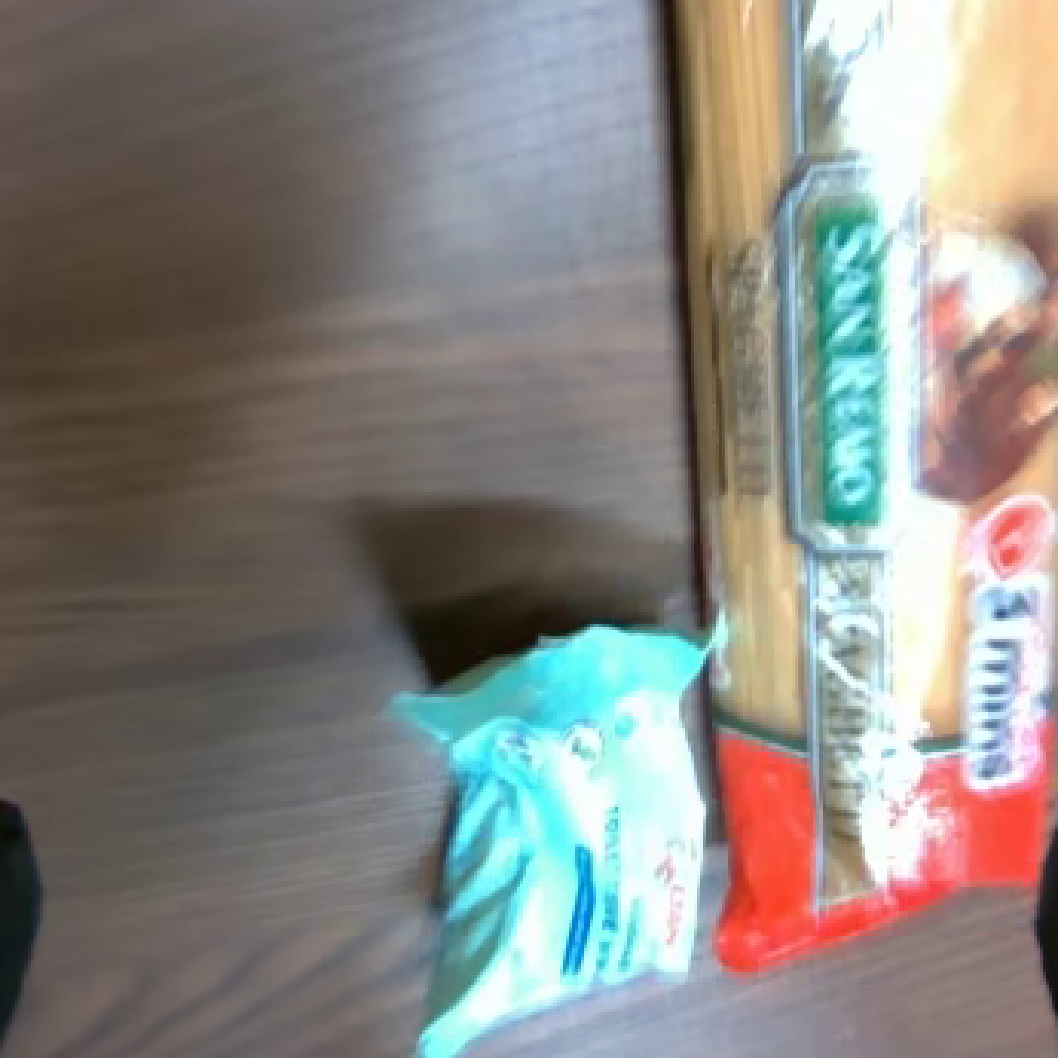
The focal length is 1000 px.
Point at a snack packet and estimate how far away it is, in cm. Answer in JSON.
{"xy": [582, 814], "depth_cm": 21.6}
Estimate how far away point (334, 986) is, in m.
0.27
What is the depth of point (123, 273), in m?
0.20
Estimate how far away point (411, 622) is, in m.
0.23
